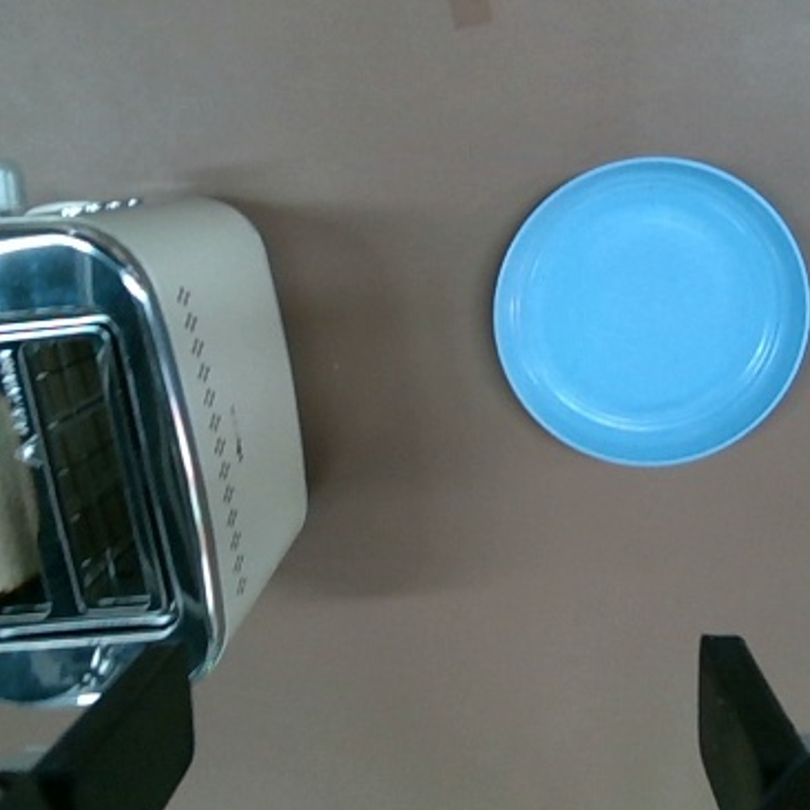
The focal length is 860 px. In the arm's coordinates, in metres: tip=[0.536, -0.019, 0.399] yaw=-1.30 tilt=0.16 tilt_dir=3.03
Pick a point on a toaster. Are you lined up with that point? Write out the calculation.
Toaster: at (78, 437)
Going straight down, the gripper lands at: (523, 284)
Offset right in the picture ≈ -0.225 m
Offset up in the picture ≈ -0.051 m
Picture right, in the arm's axes = (cos(yaw), sin(yaw)) = (cos(-1.30), sin(-1.30)) = (0.267, -0.964)
Picture up, in the arm's axes = (-sin(yaw), cos(yaw)) = (0.964, 0.267)
Move = offset right × picture right + offset up × picture up = -0.225 × (0.267, -0.964) + (-0.051) × (0.964, 0.267) = (-0.109, 0.203) m
New position = tip + move = (0.536, -0.019) + (-0.109, 0.203) = (0.427, 0.184) m
Distance to move = √((-0.109)² + 0.203²) = 0.230 m
Lined up (within 0.02 m)? 0.230 ≥ 0.02, so no
